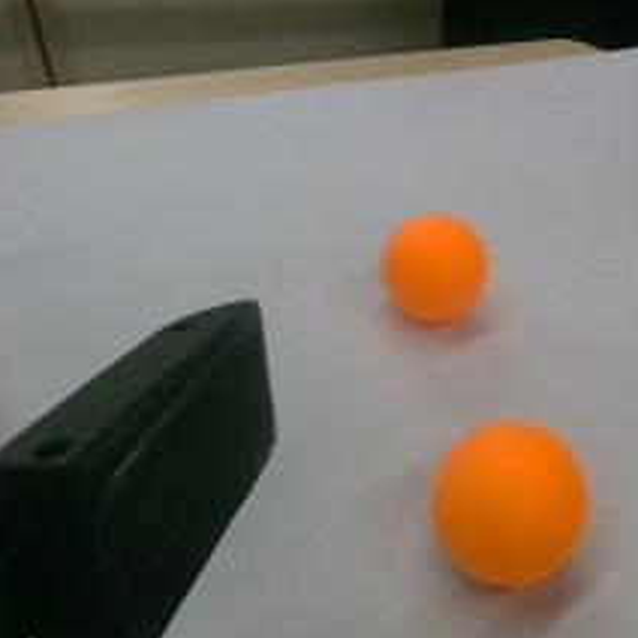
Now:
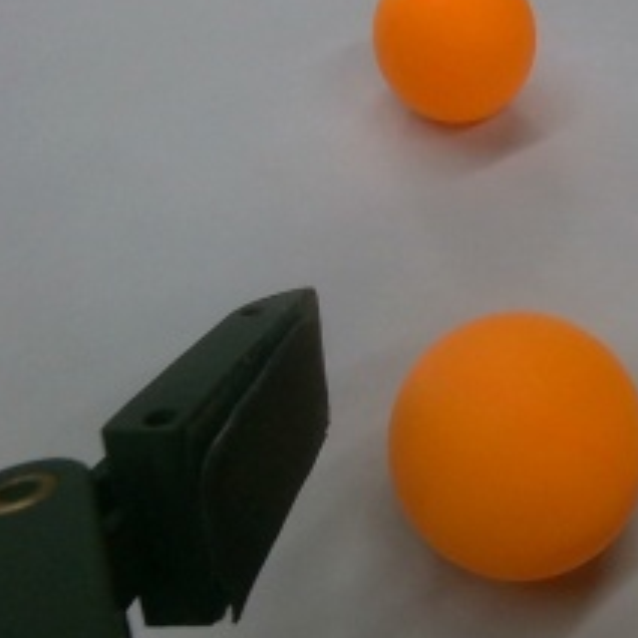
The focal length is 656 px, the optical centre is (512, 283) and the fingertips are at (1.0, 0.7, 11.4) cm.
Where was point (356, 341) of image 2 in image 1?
[378, 464]
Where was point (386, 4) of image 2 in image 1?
[391, 243]
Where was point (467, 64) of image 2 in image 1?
[446, 282]
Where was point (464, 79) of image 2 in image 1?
[444, 291]
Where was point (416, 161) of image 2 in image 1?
[404, 345]
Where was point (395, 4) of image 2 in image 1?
[397, 243]
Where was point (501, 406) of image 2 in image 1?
[503, 465]
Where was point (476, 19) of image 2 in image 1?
[450, 252]
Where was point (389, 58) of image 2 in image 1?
[389, 277]
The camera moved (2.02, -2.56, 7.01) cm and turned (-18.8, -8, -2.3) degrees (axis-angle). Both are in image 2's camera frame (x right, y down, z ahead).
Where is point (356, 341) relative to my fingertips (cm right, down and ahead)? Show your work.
Match in image 1: (378, 464)
Lens distortion: small
Corrected for the turn = (378, 464) rotated by (18.8, 8, 2.3) degrees = (472, 239)
Parallax in x = 472 - 356 = 116 px
Pixels from centre = 472 - 512 = -40 px
Depth = (focal length · move right - pixels from centre · move ahead) / parallax = (656 · 2.02 - (-40) · 7.01) / 116 = (1325.12 - (-280.4)) / 116 = 1605.52 / 116 = 13.8 cm
Right of the camera = (x - centre x) · depth / focal length = (356 - 512) · 13.8 / 656 = -3.3 cm
Down from the camera = (y - centre y) · depth / focal length = (341 - 283) · 13.8 / 656 = 1.2 cm
From the fingertips = (right, down, depth) - fingertips = (-3.3, 1.2, 13.8) - (1.0, 0.7, 11.4) = (-4.3, 0.5, 2.4) cm
If I closed now, would that point be between the fingertips? no
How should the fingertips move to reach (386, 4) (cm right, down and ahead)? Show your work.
Match in image 1: (391, 243)
Lens distortion: small
Corrected for the turn = (391, 243) rotated by (18.8, 8, 2.3) degrees = (485, 13)
Parallax in x = 485 - 386 = 99 px
Pixels from centre = 485 - 512 = -27 px
Depth = (focal length · move right - pixels from centre · move ahead) / parallax = (656 · 2.02 - (-27) · 7.01) / 99 = (1325.12 - (-189.27)) / 99 = 1514.39 / 99 = 15.3 cm
Right of the camera = (x - centre x) · depth / focal length = (386 - 512) · 15.3 / 656 = -2.9 cm
Down from the camera = (y - centre y) · depth / focal length = (4 - 283) · 15.3 / 656 = -6.5 cm
From the fingertips = (right, down, depth) - fingertips = (-2.9, -6.5, 15.3) - (1.0, 0.7, 11.4) = (-3.9, -7.2, 3.9) cm
If I closed now, would that point be between the fingertips? no
